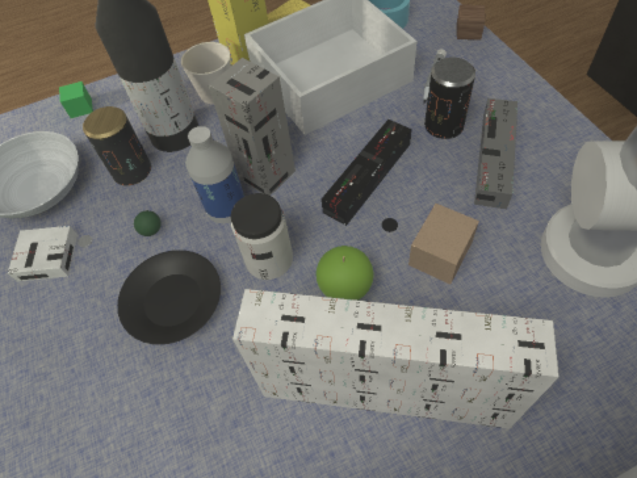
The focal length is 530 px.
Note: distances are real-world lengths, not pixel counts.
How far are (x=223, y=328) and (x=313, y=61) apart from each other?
552 millimetres

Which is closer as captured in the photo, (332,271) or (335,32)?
(332,271)

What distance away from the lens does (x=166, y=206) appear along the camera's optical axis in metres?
0.850

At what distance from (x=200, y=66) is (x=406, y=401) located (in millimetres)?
688

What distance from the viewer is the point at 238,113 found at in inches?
27.67

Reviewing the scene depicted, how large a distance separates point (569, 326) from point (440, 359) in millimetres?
301

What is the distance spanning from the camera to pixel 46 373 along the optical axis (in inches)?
28.21

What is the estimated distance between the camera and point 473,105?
919mm

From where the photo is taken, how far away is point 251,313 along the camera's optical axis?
0.526 meters

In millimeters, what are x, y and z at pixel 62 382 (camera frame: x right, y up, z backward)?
(-336, -188, -708)

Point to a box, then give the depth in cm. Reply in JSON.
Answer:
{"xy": [365, 172], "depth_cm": 80.7}

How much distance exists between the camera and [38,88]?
2.253 meters

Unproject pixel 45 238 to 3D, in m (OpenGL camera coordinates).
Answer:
(-0.410, 0.001, -0.800)

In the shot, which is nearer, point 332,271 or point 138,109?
point 332,271

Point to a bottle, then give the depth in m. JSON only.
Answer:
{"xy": [213, 175], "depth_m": 0.727}

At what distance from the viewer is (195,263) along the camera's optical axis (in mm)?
774

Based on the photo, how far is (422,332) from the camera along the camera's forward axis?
50.3cm

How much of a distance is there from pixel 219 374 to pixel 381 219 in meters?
0.322

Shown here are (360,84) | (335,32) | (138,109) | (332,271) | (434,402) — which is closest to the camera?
(434,402)

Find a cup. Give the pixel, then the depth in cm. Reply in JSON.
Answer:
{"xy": [204, 63], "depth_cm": 96.2}
